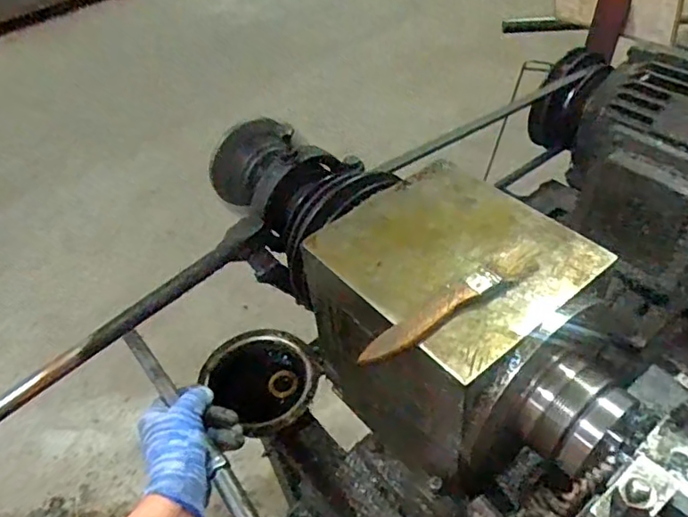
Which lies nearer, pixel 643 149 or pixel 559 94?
pixel 643 149

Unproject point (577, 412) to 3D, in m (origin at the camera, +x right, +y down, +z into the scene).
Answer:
(0.152, 0.100, 0.370)

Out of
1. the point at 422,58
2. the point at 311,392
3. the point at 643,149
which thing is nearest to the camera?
the point at 643,149

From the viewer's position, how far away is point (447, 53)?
2.153 metres

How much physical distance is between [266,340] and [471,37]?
1.819 metres

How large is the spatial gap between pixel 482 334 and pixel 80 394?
1419mm

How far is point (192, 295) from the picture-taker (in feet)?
5.635

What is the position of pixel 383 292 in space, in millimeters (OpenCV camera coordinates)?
(28, 24, 398)

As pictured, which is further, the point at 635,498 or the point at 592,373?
the point at 592,373

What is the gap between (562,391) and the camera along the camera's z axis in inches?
14.82

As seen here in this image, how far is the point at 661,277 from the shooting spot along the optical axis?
1.840ft

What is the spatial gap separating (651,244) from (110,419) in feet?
4.834

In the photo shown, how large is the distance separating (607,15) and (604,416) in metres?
0.696

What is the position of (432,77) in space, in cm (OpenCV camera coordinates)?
(32.8, -66.8, 210.0)

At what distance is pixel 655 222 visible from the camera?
54.1 cm

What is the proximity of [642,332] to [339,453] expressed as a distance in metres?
0.359

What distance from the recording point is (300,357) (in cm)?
67.5

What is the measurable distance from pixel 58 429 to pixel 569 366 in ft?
4.855

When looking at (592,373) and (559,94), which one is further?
(559,94)

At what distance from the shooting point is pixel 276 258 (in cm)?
59.0

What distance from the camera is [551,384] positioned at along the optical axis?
0.382 meters

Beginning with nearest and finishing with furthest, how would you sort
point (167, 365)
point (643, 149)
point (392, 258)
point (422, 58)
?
point (392, 258)
point (643, 149)
point (167, 365)
point (422, 58)

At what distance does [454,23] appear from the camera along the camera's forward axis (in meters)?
2.096
